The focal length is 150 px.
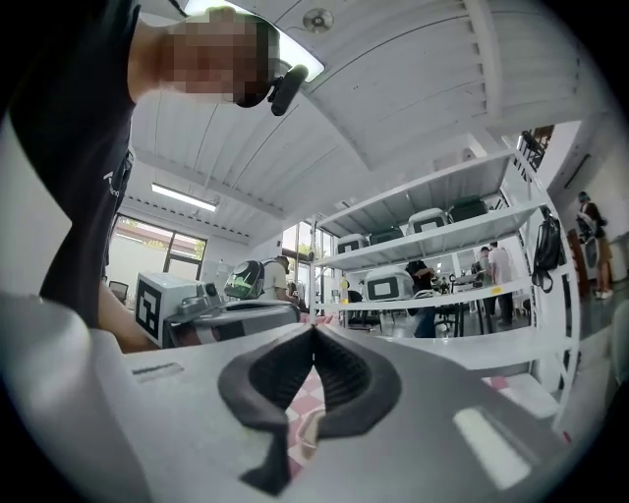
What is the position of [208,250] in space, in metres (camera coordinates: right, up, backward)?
(-2.887, -0.006, -3.520)

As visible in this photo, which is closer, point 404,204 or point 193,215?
point 404,204

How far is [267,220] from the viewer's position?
3.504m

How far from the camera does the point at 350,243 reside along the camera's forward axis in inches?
55.44

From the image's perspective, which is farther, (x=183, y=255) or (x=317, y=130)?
(x=183, y=255)

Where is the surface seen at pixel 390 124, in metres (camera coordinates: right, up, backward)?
(0.937, 1.567, -1.402)

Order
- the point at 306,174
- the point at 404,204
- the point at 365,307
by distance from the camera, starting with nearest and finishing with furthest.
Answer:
the point at 365,307 < the point at 404,204 < the point at 306,174

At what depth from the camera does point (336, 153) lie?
188.8 cm

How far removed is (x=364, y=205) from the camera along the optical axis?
1239mm

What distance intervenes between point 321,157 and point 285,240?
2683 millimetres

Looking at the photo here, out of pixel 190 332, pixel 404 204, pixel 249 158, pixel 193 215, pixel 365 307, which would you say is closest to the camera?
pixel 190 332

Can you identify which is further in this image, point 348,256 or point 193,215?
point 193,215

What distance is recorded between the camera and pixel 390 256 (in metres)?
1.190

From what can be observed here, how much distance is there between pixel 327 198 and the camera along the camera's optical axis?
2.465 m

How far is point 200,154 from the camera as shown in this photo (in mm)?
1706

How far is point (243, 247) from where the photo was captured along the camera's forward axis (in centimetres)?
413.3

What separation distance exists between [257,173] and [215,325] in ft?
8.610

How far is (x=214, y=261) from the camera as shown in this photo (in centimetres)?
352.2

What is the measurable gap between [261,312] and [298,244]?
4.133 meters

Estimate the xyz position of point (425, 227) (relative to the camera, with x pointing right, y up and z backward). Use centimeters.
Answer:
(80.9, 16.5, -94.6)

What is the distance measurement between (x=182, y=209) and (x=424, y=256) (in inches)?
185.26

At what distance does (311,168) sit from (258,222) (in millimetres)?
2071

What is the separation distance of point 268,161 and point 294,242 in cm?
257.6
